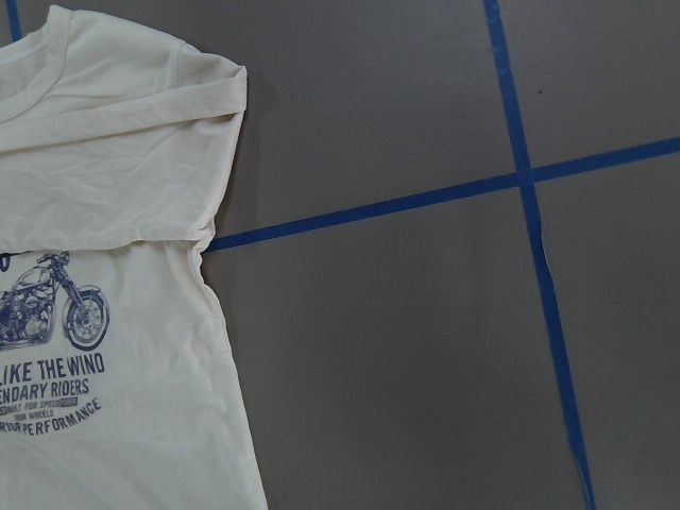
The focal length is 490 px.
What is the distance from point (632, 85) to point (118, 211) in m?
0.40

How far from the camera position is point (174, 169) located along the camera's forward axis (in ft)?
1.30

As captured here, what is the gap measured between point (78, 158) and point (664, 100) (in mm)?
453

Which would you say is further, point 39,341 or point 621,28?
point 39,341

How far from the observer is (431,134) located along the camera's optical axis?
0.36 meters

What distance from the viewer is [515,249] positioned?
13.84 inches

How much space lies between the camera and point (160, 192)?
15.64 inches

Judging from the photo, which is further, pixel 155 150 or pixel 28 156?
pixel 28 156

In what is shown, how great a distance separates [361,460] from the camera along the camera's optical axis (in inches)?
14.80

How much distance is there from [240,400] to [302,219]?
0.15 metres

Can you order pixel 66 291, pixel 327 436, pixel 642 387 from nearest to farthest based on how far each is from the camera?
1. pixel 642 387
2. pixel 327 436
3. pixel 66 291

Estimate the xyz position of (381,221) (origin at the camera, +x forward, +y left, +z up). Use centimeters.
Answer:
(37.1, -3.1, 2.4)

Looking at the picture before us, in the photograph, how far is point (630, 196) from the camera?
1.101 feet

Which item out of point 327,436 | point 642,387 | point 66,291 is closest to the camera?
point 642,387

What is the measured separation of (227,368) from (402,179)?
0.665ft

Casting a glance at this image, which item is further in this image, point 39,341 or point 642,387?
point 39,341

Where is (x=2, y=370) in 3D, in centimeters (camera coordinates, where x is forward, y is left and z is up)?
(43.5, 30.1, -10.4)

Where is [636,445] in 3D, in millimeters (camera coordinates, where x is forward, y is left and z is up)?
(336, -203, -132)

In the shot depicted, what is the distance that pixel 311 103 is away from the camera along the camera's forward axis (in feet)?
1.25

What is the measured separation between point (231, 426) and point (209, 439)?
21mm

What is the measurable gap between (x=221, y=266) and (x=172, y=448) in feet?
0.51

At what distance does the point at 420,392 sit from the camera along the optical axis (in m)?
0.37

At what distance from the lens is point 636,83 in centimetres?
33.4
